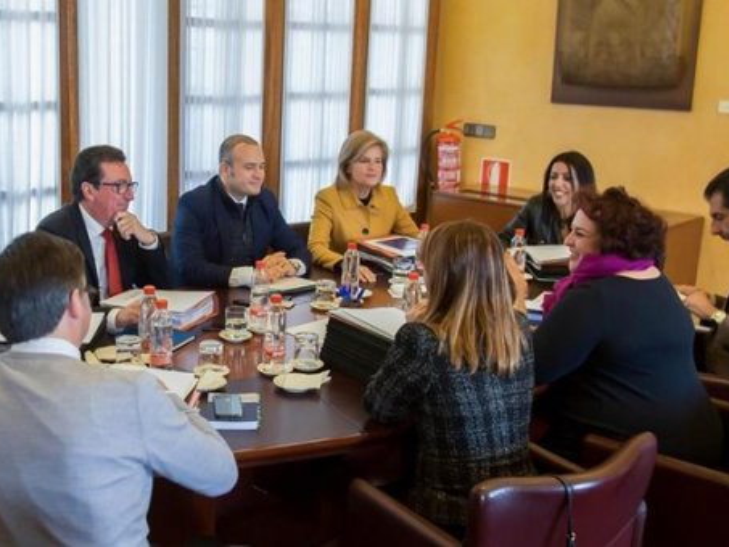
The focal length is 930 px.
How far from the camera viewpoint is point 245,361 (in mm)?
2396

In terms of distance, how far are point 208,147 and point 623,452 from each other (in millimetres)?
3221

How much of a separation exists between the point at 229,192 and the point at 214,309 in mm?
808

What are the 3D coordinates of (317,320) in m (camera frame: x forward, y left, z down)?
(2.80, 0.14, 0.14)

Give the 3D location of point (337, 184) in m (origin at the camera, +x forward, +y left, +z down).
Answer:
(4.01, 0.12, -0.38)

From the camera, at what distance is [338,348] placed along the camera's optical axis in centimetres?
237

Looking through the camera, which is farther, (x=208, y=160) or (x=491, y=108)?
(x=491, y=108)

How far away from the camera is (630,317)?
233cm

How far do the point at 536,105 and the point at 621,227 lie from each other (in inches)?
132

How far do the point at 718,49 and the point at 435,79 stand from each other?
1771 mm

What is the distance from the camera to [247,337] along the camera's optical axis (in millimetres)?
2581

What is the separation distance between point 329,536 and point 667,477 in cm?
96

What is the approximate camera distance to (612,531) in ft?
6.10

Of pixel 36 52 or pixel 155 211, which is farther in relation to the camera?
pixel 155 211

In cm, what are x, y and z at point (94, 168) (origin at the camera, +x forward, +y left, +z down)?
(295, 87, -34)

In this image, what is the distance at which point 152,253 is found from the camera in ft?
10.3

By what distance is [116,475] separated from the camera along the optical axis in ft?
4.72

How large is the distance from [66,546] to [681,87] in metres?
4.33

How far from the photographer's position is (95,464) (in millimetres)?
1404

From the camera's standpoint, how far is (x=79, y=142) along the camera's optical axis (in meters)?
3.96

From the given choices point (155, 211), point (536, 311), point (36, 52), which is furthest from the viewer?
point (155, 211)

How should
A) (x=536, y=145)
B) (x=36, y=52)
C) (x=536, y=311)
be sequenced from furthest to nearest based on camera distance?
(x=536, y=145), (x=36, y=52), (x=536, y=311)

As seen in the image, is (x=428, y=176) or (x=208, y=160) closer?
(x=208, y=160)
